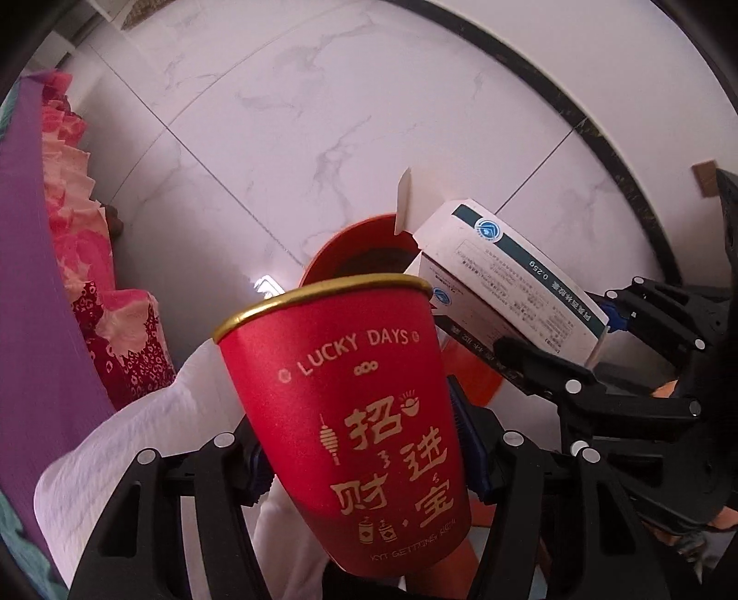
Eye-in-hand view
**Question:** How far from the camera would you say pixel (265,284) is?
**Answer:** That's 50.2cm.

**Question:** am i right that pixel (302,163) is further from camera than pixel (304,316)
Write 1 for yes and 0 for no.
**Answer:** 1

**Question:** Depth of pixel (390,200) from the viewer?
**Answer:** Around 49.4cm.

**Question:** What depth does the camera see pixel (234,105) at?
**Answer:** Looks like 47.3cm.

